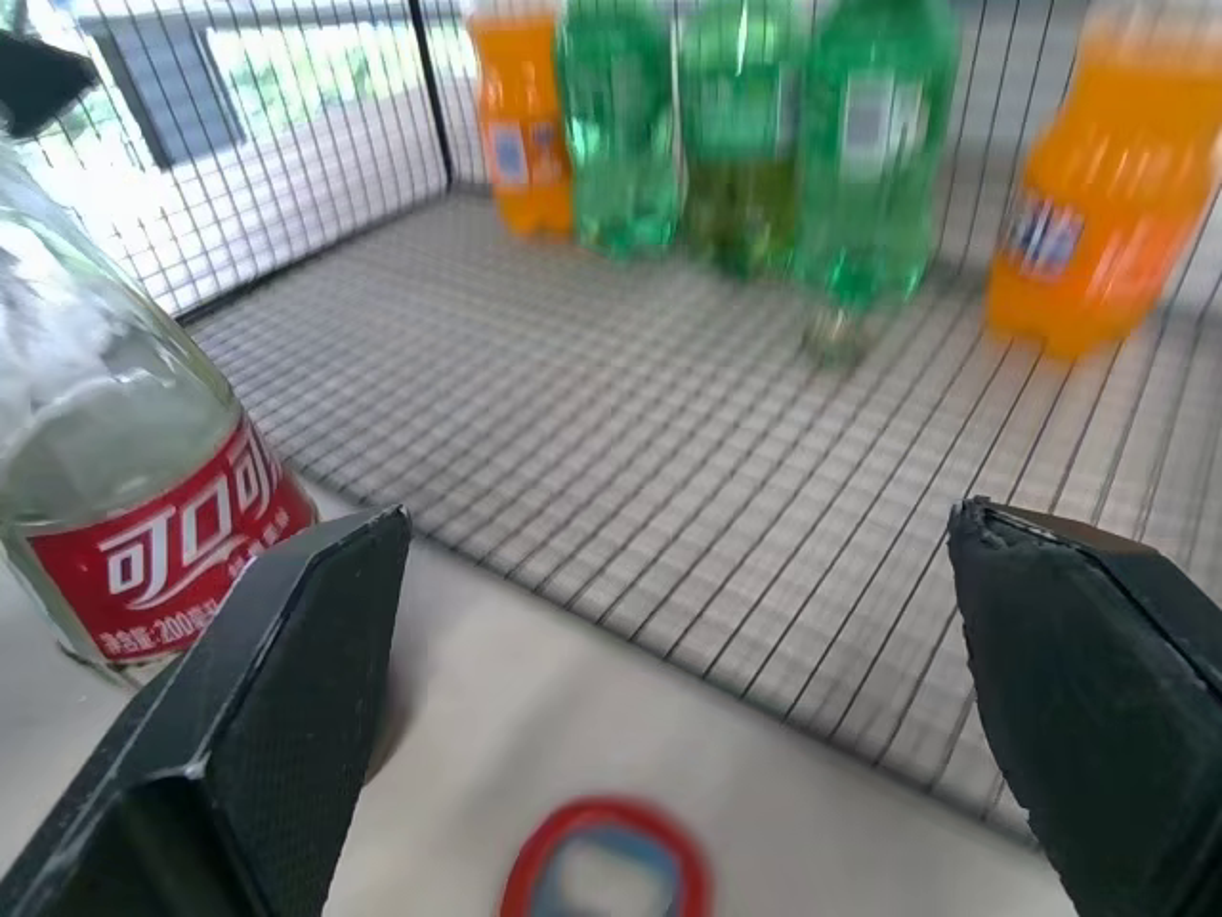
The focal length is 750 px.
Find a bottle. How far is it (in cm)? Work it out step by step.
Position in the image: (739, 46)
Edges: (682, 133), (794, 140)
Apparent size = √((794 - 682)² + (140 - 133)²) = 112 px
Physical size ≈ 5.0 cm
Depth = focal length · physical size / apparent size = 750 · 5.0 / 112 = 33.5 cm
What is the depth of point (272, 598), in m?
0.07
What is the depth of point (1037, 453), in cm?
26.3
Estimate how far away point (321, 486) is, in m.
0.29
